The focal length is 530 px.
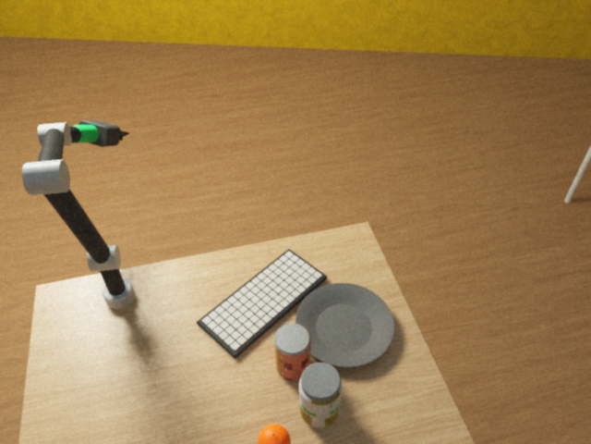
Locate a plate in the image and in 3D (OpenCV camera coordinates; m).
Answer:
(346, 324), at (0.116, 0.231, 1.208)

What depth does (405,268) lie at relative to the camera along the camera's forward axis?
239.7 cm

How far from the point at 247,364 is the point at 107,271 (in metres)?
0.366

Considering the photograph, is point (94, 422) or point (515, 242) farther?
point (515, 242)

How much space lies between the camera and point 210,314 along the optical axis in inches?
47.86

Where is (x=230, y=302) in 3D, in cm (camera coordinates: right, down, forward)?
(-15.1, 18.5, 123.8)

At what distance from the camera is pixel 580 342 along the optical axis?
2125 millimetres

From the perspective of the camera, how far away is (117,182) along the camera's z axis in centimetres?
282.4

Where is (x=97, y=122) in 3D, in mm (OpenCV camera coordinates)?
(-514, -258, 1387)

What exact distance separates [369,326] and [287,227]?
141.4 cm

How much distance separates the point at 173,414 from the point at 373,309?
1.603ft

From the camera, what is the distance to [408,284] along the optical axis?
233.6 centimetres

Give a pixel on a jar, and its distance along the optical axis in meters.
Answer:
(319, 394), 0.965 meters

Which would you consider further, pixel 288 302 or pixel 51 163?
pixel 288 302

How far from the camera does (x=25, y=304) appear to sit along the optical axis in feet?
7.492

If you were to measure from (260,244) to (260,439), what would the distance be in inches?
20.71

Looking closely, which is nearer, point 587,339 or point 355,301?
point 355,301

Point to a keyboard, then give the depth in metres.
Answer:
(260, 302), 1.235 metres

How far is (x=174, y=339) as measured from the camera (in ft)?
3.906

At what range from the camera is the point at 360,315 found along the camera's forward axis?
1223 millimetres

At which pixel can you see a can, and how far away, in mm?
(292, 351), 1042 mm
